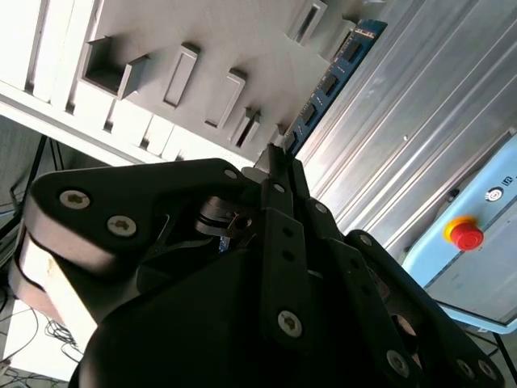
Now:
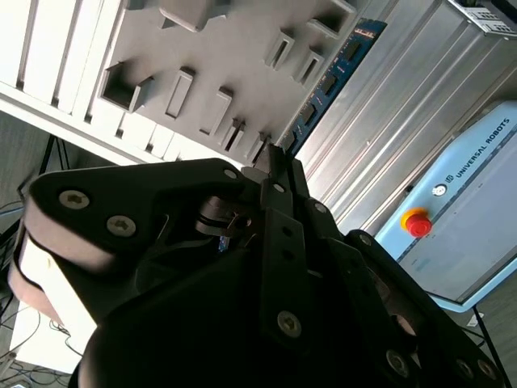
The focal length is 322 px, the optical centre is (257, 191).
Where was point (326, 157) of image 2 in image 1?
[356, 155]
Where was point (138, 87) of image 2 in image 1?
[129, 67]
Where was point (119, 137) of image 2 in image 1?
[109, 130]
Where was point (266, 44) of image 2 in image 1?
[289, 13]
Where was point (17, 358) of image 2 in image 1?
[11, 365]
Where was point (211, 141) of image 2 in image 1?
[219, 135]
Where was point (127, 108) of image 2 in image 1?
[115, 94]
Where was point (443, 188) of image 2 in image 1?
[498, 192]
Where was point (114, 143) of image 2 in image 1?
[103, 138]
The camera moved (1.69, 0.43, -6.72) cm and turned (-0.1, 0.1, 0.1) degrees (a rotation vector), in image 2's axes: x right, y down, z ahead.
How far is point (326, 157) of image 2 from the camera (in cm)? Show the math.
In image 1: (356, 155)
Lens distortion: small
Corrected for the turn = (356, 155) rotated by (0.1, -0.1, -0.1) degrees = (355, 154)
Shift in x = 355 - 326 = 29 px
Pixels from centre = 355 - 257 = 98 px
Depth = (focal length × move right - pixels from centre × move ahead) / shift = (322 × 1.69 - 98 × (-6.72)) / 29 = (544.18 - (-658.56)) / 29 = 1202.74 / 29 = 41.5 cm
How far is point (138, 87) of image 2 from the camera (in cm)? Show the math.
In image 1: (129, 67)
Lens distortion: small
Corrected for the turn = (129, 67) rotated by (0.1, -0.1, -0.1) degrees = (128, 66)
Shift in y = 66 - 87 = -21 px
Pixels from centre = 66 - 191 = -125 px
Depth = (focal length × move down - pixels from centre × move ahead) / shift = (322 × 0.43 - (-125) × (-6.72)) / (-21) = (138.46 - 840) / (-21) = -701.54 / (-21) = 33.4 cm
